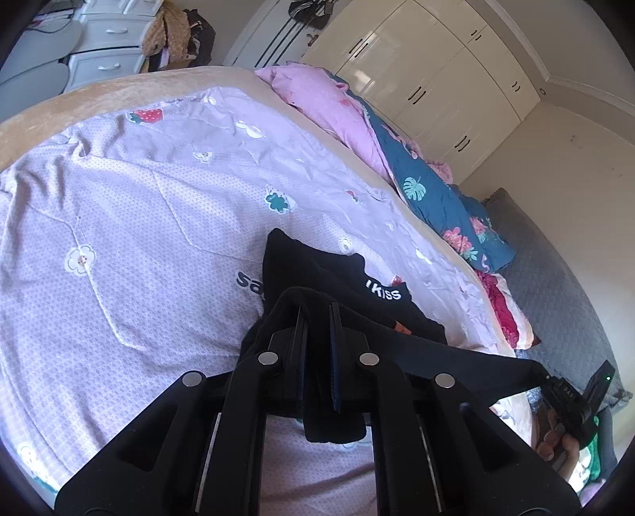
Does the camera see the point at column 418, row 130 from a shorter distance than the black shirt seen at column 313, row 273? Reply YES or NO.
NO

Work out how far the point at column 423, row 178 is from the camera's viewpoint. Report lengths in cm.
Approximately 103.8 cm

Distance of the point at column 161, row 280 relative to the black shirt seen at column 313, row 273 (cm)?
Approximately 17.7 cm

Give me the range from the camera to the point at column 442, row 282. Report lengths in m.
Approximately 0.658 m

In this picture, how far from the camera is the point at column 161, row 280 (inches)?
Approximately 7.7 in

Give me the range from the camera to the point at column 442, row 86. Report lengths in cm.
Approximately 193.8 cm

